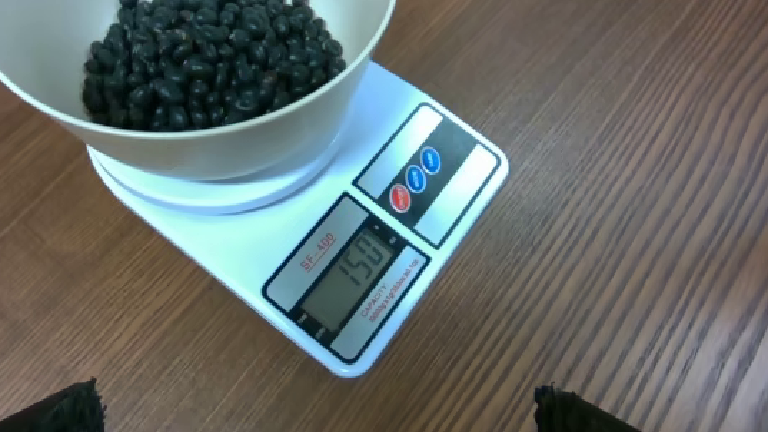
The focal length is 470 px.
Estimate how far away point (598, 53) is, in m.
0.31
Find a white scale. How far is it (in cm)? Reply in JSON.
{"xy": [325, 236], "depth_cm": 22.9}
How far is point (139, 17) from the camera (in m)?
0.23
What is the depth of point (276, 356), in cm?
23.0
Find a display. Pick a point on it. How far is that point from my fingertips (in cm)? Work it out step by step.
Where the fingertips would meet: at (324, 411), depth ~ 9.5 cm
Display: at (345, 283), depth ~ 22.5 cm
Ahead = object depth - fingertip depth = 22.5 - 9.5 = 13.0 cm
Right of the fingertips ~ 0.9 cm
Down from the fingertips ~ -1.6 cm
Straight-line distance = sqrt(ahead**2 + right**2 + down**2) = sqrt(13.0**2 + 0.9**2 + (-1.6)**2) = 13.1 cm
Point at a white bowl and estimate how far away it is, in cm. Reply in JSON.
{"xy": [36, 26], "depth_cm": 20.5}
